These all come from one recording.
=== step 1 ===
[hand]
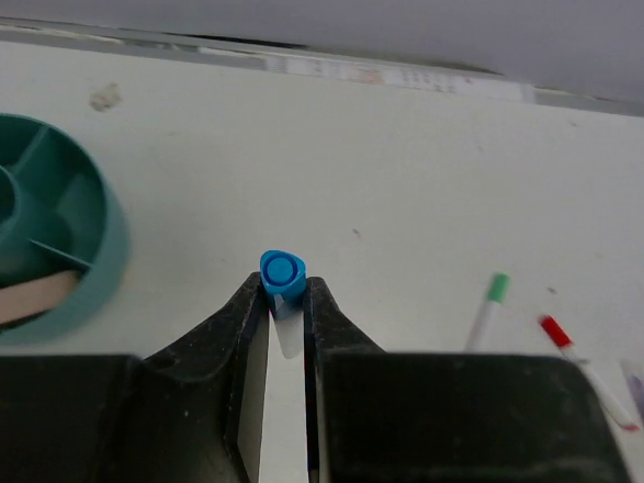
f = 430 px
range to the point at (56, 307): 0.248 m
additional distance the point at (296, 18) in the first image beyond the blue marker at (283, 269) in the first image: 0.314 m
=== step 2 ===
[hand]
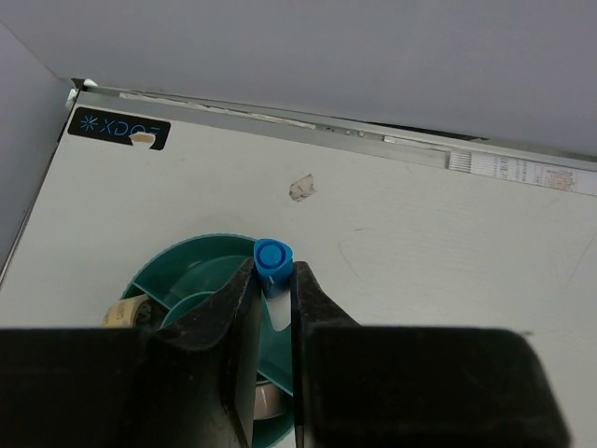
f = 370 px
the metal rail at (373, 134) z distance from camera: 0.410 m
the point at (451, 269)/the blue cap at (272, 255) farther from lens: the point at (451, 269)
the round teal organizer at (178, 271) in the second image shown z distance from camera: 0.290 m
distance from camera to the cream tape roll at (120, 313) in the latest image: 0.222 m
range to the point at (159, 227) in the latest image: 0.366 m
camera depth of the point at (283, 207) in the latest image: 0.368 m
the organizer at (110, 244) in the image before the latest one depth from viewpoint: 0.285 m
